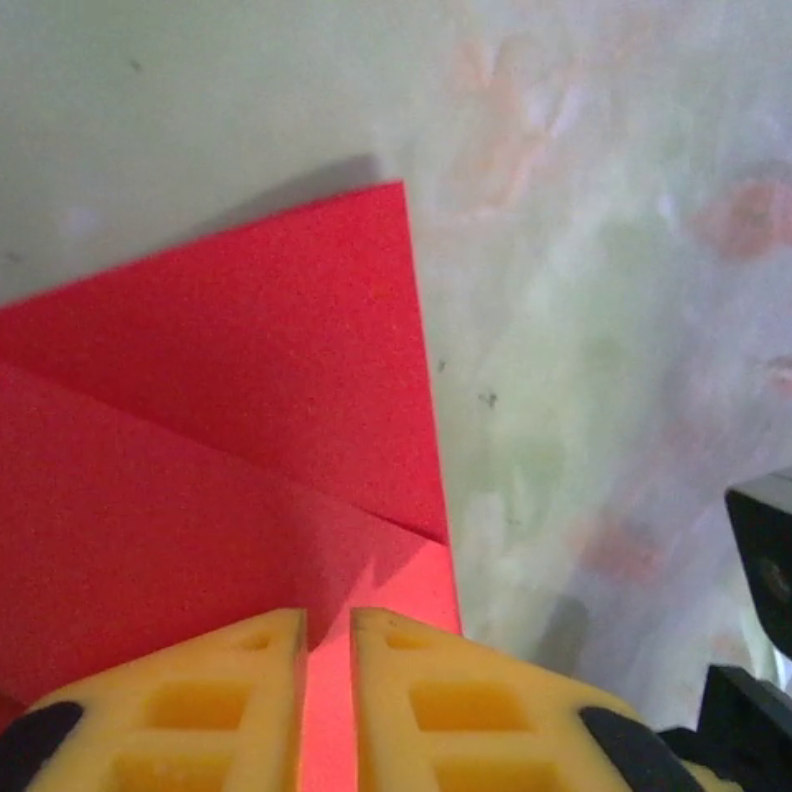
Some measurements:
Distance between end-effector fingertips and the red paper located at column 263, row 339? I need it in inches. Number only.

1.6

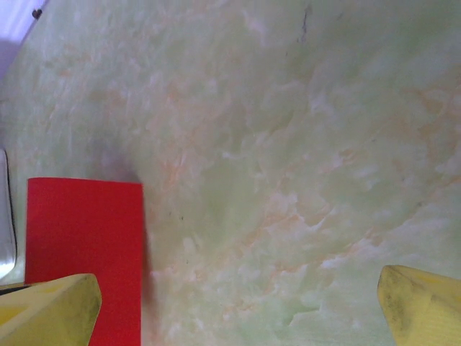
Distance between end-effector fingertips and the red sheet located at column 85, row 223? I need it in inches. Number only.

8.2

